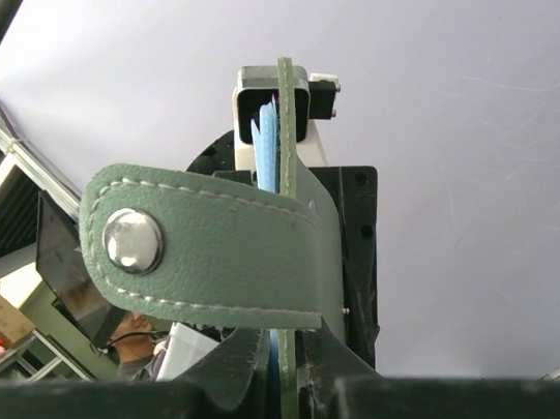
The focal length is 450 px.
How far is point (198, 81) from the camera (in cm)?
64.8
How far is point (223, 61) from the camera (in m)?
0.631
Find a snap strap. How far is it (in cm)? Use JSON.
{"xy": [210, 259], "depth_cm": 8.5}
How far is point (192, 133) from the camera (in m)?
0.679
